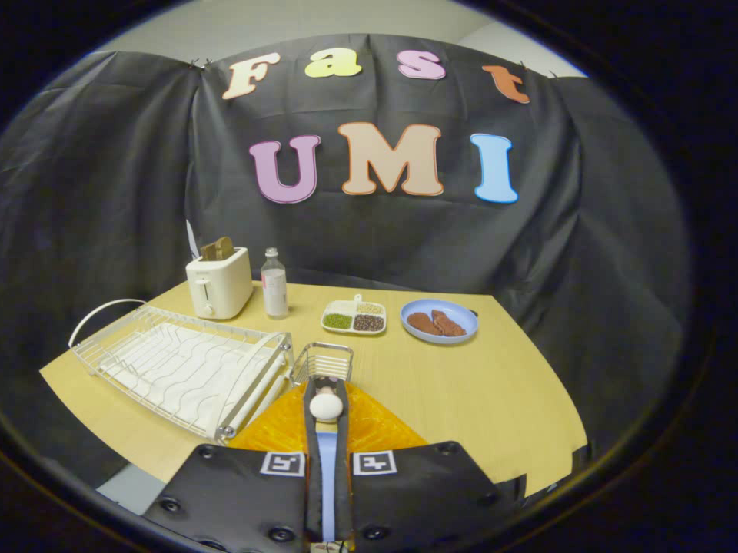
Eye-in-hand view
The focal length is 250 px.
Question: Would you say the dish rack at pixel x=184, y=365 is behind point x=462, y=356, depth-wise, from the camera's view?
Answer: No

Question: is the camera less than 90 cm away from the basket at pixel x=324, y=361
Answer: Yes

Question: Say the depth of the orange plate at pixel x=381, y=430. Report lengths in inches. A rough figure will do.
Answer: It's roughly 3 in from the lens.

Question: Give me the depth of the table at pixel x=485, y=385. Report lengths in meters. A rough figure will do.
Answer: 0.40 m from the camera.

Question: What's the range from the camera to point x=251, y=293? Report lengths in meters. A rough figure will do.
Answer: Depth: 0.72 m.

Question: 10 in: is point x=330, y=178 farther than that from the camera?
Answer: Yes

